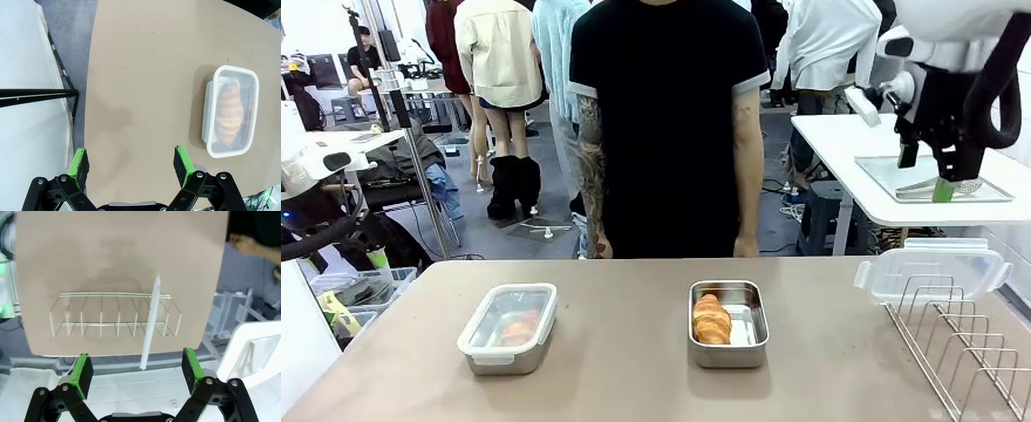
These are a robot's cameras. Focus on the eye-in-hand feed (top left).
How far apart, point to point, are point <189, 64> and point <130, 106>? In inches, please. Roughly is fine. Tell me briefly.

approx 6 inches

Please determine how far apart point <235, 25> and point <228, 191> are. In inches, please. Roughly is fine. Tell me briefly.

Somewhere around 16 inches.

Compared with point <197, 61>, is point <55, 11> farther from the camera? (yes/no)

Yes

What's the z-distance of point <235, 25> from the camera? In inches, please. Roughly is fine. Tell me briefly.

Close to 13 inches.

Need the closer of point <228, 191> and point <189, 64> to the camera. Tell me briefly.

Point <228, 191> is closer to the camera.

